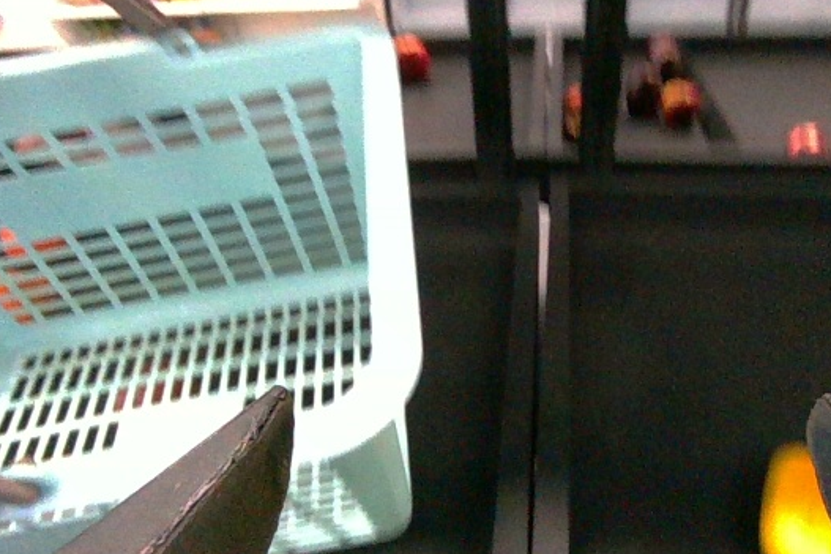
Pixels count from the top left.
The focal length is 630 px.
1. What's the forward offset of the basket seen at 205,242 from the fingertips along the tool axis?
33.8 cm
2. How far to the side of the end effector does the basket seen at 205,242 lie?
22.7 cm left
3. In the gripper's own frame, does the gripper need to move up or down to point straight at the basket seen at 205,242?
down
